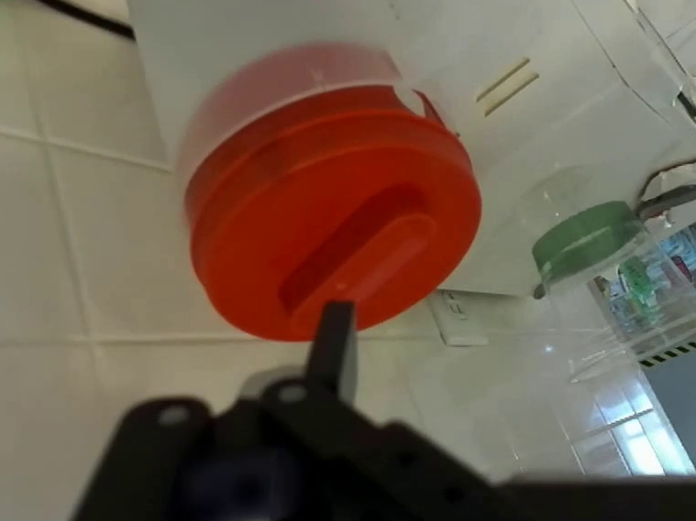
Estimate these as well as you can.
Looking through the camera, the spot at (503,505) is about 3.2 inches away.
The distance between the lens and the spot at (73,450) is 10.9 inches.
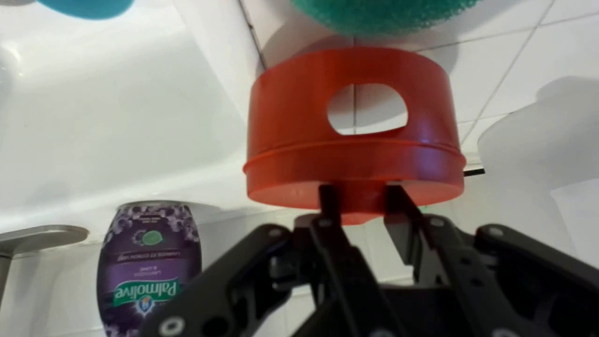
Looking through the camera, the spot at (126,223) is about 14.3 inches away.
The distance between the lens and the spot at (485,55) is 8.9 inches.
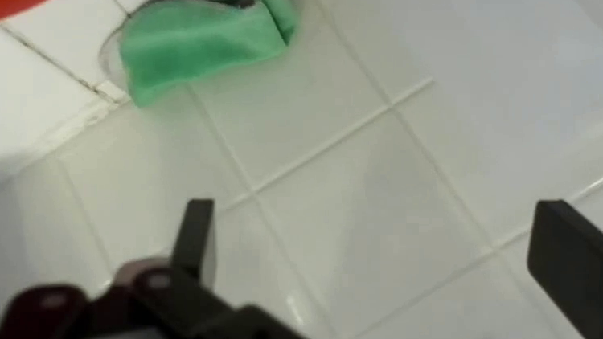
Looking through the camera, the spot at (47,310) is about 4.0 inches away.
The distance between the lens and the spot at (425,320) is 14.3 inches.
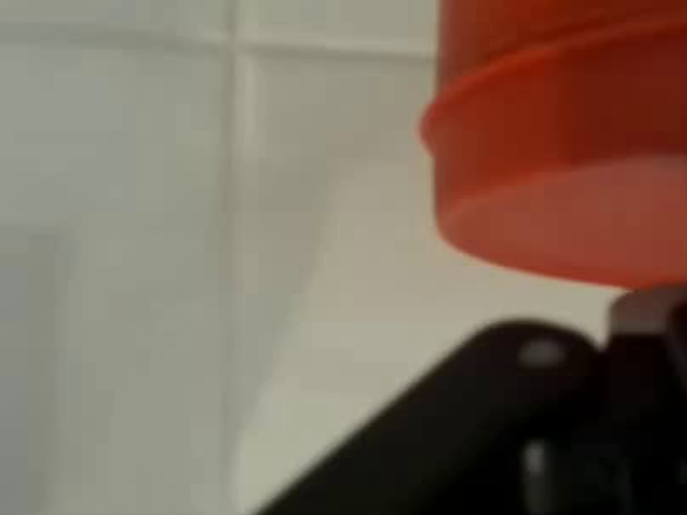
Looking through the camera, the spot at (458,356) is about 4.8 inches away.
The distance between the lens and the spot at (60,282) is 10.2 inches.
